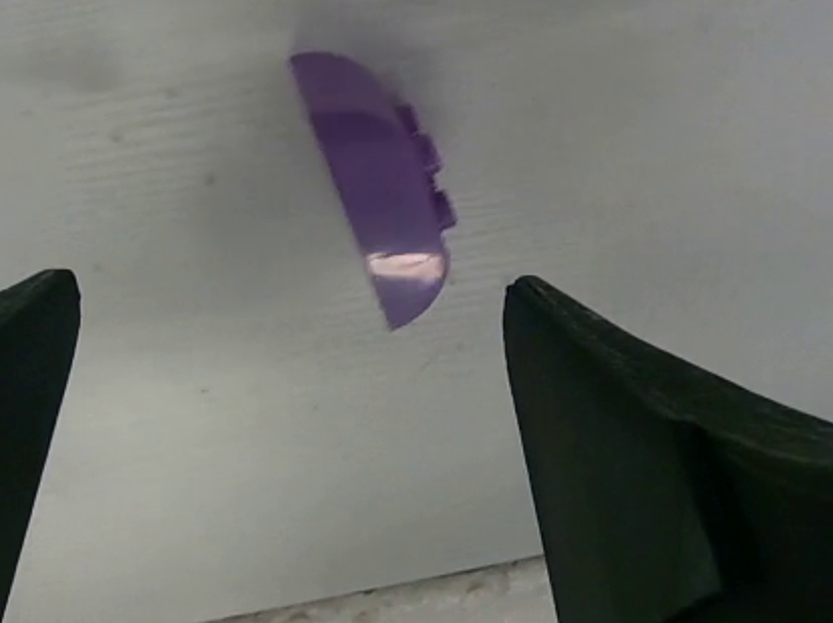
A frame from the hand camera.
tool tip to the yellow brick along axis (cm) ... No yellow brick in view.
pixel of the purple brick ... (379, 185)
